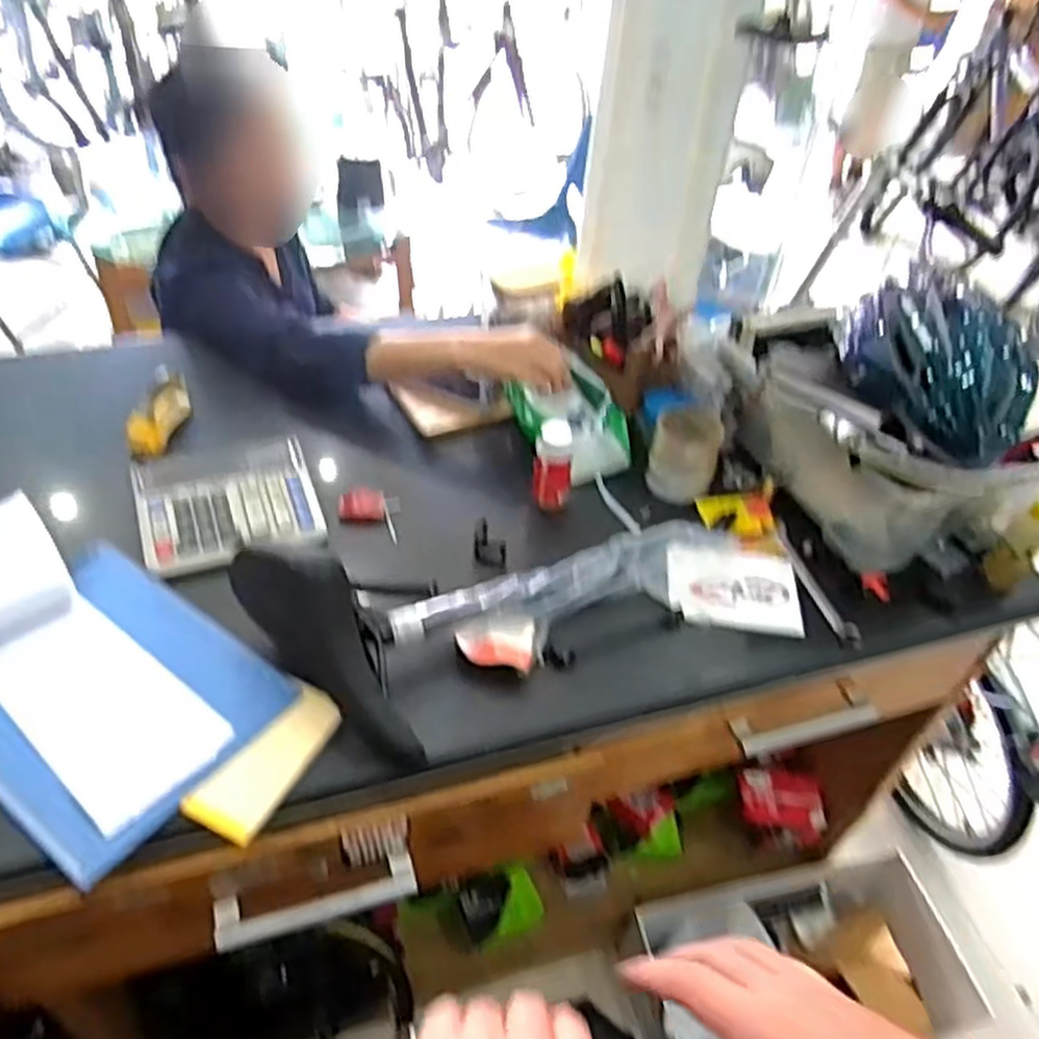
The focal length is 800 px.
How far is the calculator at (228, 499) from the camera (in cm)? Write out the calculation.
Edges: (137, 524), (315, 490)
Real size: about 20.8 cm
Size in pixels = sqrt((315 - 137)^2 + (524 - 490)^2) = 181 px
Depth = focal length * real size / size in pixels = 800 * 20.8 / 181 = 91.9 cm
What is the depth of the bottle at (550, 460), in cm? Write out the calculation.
Edges: (555, 418), (550, 512)
Real size: about 11.3 cm
Size in pixels = sqrt((555 - 550)^2 + (512 - 418)^2) = 94 px
Depth = focal length * real size / size in pixels = 800 * 11.3 / 94 = 96.2 cm
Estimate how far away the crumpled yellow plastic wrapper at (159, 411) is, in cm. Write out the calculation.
Edges: (184, 381), (132, 456)
Real size: about 11.8 cm
Size in pixels = sqrt((184 - 132)^2 + (456 - 381)^2) = 91 px
Depth = focal length * real size / size in pixels = 800 * 11.8 / 91 = 103.7 cm
